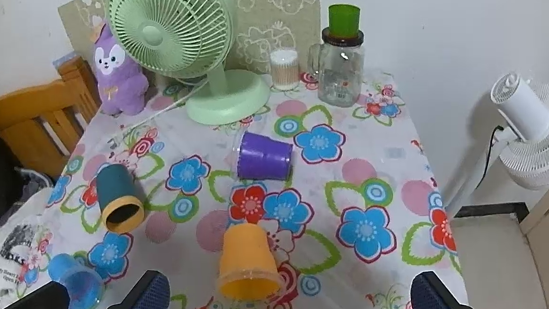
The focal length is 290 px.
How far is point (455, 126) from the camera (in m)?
0.745
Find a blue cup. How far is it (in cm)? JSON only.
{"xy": [76, 284], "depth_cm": 33.5}
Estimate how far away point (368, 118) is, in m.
0.514
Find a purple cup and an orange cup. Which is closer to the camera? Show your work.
Purple cup: pixel (266, 157), depth: about 39.7 cm
Orange cup: pixel (247, 262), depth: about 29.0 cm
Compare the depths: 29.0 < 39.7
Closer to the camera: orange cup
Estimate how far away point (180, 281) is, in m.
0.348
